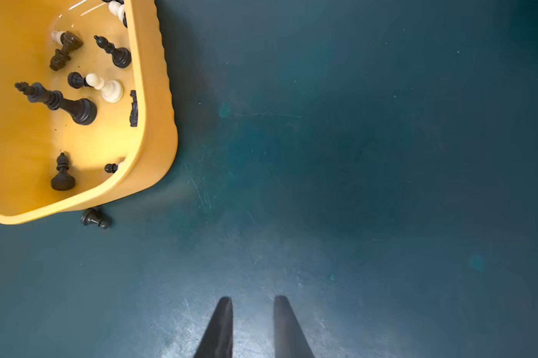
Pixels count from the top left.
**Compute the distance along the gripper's forward axis from the finger tips to the black pawn seen at 64,182. Measure in centimetres.**
Roughly 15.7 centimeters.

**Does the black pawn seen at 64,182 lie left or right of the jaws?**
Left.

